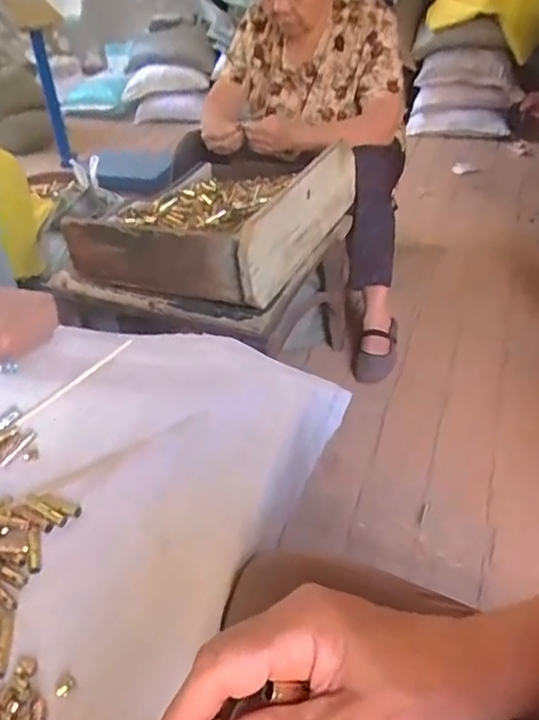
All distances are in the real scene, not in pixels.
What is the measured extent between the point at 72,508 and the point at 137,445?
7.3 cm

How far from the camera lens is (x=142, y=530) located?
1.486 ft

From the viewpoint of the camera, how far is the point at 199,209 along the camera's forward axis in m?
1.03

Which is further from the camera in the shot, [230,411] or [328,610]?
[230,411]

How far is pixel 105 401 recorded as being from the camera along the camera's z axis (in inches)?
22.30

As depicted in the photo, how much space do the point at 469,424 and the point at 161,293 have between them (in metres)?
0.82

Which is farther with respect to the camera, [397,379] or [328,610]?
[397,379]

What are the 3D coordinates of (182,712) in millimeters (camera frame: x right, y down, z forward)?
(-33, 133, 226)

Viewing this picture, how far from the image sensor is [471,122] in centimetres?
255.5

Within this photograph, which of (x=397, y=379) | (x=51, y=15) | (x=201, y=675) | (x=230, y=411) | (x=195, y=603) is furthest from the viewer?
(x=51, y=15)

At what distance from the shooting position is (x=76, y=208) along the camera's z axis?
1.50m

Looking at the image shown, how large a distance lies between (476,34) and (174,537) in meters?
2.54

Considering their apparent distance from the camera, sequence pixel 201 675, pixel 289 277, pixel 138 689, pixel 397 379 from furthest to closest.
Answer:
1. pixel 397 379
2. pixel 289 277
3. pixel 138 689
4. pixel 201 675

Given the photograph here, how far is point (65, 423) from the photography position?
0.56 metres

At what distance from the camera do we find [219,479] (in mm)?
482

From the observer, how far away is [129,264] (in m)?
0.99

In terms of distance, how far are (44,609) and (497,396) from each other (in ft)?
4.17

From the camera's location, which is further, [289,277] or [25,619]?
[289,277]

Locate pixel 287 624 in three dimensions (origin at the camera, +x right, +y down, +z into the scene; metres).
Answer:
(0.007, 0.103, 0.234)

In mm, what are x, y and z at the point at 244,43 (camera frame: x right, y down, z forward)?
(-58, -729, 1376)

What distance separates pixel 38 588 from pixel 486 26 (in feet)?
8.34

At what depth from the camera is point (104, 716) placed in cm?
35.6

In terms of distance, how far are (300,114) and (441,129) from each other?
1.41 metres
